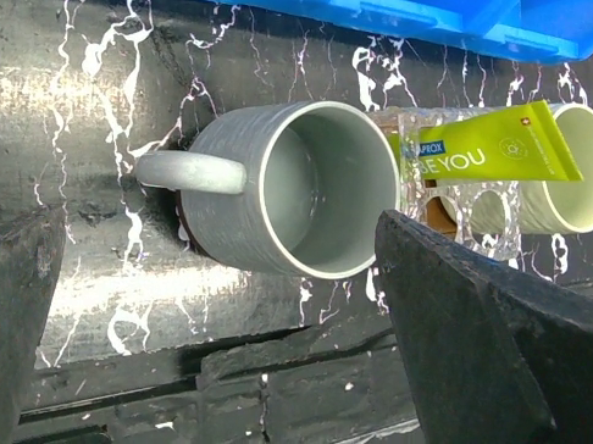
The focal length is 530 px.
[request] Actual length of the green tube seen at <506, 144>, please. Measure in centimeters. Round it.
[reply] 7 centimeters
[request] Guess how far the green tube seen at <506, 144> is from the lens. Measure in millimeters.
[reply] 267 millimeters
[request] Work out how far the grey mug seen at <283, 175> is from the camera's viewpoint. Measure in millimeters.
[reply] 351 millimeters
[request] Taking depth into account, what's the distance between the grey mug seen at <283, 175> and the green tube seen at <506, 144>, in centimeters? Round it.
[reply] 14 centimeters
